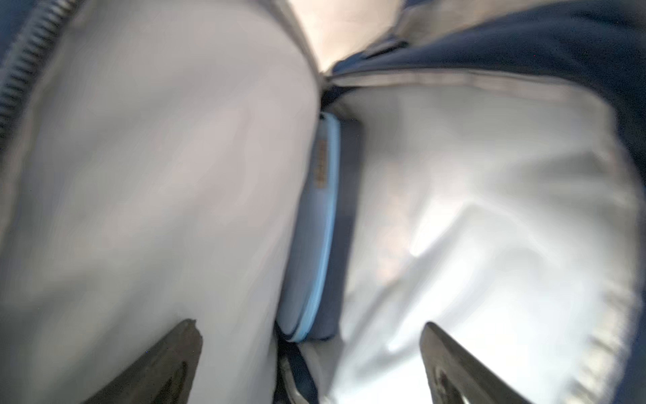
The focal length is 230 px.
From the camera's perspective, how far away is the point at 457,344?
0.08m

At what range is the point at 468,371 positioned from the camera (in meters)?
0.07

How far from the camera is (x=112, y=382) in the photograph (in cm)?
6.3

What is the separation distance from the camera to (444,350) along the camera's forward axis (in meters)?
0.08

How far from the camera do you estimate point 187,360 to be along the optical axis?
8.5cm

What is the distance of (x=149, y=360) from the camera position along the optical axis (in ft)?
0.23
